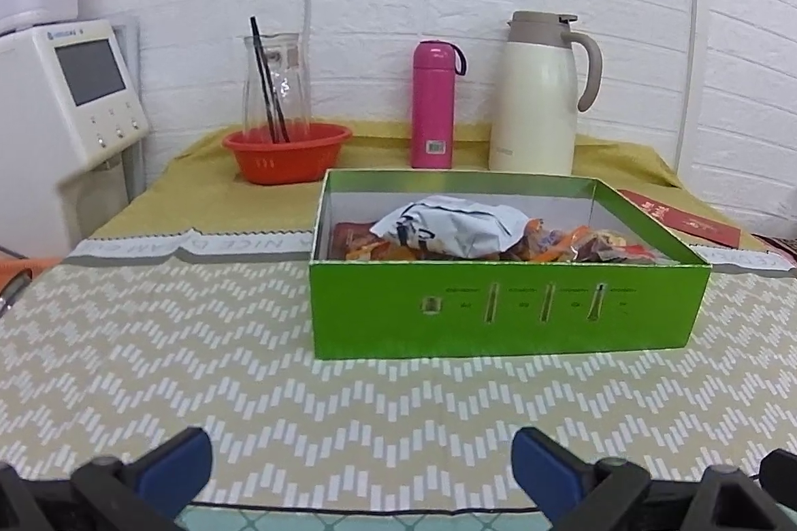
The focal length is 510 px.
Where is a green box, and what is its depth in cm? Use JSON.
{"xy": [505, 310], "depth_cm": 30.9}
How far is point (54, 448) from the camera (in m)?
0.24
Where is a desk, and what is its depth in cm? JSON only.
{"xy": [158, 375], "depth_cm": 30.6}
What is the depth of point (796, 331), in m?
0.35
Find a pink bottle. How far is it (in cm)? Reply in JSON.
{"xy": [435, 103], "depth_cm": 69.2}
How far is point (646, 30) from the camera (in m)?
0.68
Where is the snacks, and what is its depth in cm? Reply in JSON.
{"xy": [498, 239], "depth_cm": 31.4}
